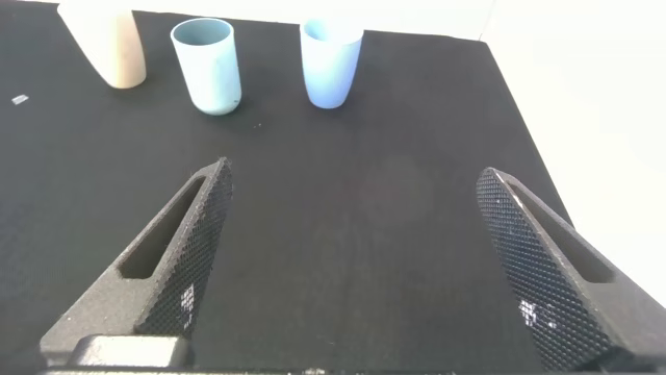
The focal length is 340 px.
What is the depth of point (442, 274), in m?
0.326
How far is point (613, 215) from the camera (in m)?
0.353
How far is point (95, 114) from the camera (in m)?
0.447
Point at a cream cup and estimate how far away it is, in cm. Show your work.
Pixel: (107, 40)
Edge pixels: (83, 53), (134, 21)
Apparent size = √((134 − 83)² + (53 − 21)²) = 60 px
True size ≈ 7.9 cm
Depth = focal length × true size / apparent size = 340 × 7.9 / 60 = 44.8 cm
